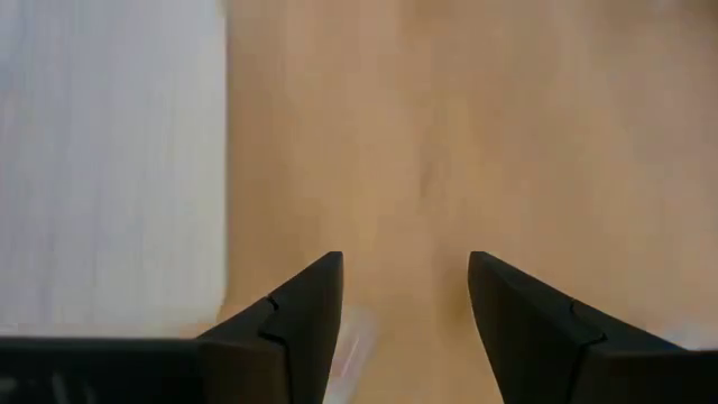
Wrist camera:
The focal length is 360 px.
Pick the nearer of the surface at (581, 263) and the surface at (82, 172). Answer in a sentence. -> Comparing how far the surface at (581, 263) and the surface at (82, 172) are from the camera, the nearer is the surface at (581, 263).
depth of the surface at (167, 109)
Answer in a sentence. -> The camera is separated from the surface at (167, 109) by 0.29 m.
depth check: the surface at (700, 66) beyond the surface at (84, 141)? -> nope
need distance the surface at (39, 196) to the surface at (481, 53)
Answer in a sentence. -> distance from the surface at (39, 196) to the surface at (481, 53) is roughly 0.37 m
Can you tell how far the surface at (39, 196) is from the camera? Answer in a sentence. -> Seen from the camera, the surface at (39, 196) lies at a depth of 0.29 m.
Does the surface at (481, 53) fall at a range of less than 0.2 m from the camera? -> nope
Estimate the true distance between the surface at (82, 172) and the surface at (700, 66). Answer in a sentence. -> A string stretched from the surface at (82, 172) to the surface at (700, 66) would measure 0.47 m.
